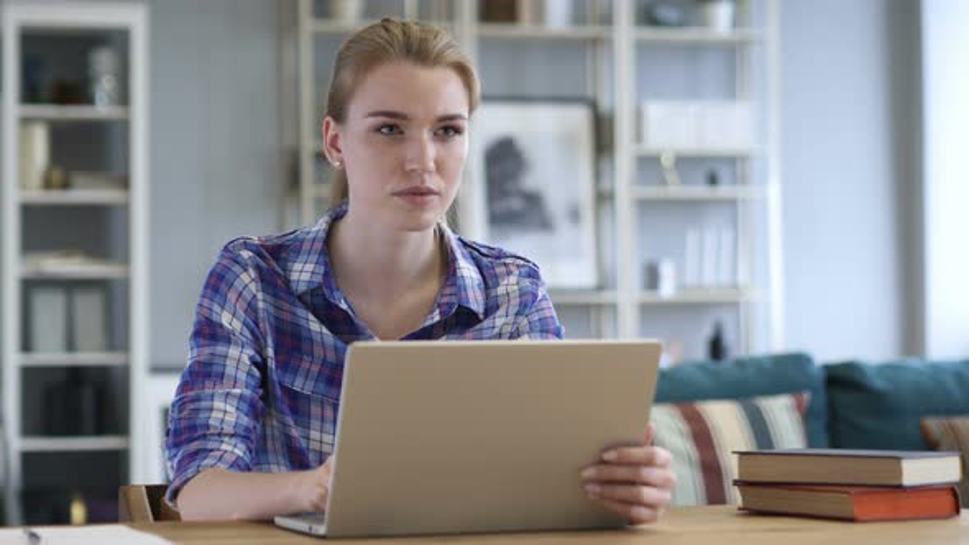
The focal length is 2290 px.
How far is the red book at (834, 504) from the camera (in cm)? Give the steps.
Opposite edges: (740, 501), (960, 504)
Physical span ≈ 26.4 cm
Span in the image = √((960 - 740)² + (504 - 501)²) = 220 px
Depth = focal length · physical span / span in the image = 2290 · 26.4 / 220 = 274.8 cm
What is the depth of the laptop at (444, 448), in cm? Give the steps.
Opposite edges: (276, 523), (658, 342)
Physical span ≈ 42.9 cm
Span in the image = √((658 - 276)² + (523 - 342)²) = 423 px
Depth = focal length · physical span / span in the image = 2290 · 42.9 / 423 = 232.2 cm
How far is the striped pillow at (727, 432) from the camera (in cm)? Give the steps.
Opposite edges: (655, 441), (806, 441)
Physical span ≈ 33.3 cm
Span in the image = 806 - 655 = 151 px
Depth = focal length · physical span / span in the image = 2290 · 33.3 / 151 = 505.0 cm
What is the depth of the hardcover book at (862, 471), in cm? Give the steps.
Opposite edges: (736, 464), (962, 471)
Physical span ≈ 27.3 cm
Span in the image = √((962 - 736)² + (471 - 464)²) = 226 px
Depth = focal length · physical span / span in the image = 2290 · 27.3 / 226 = 276.6 cm
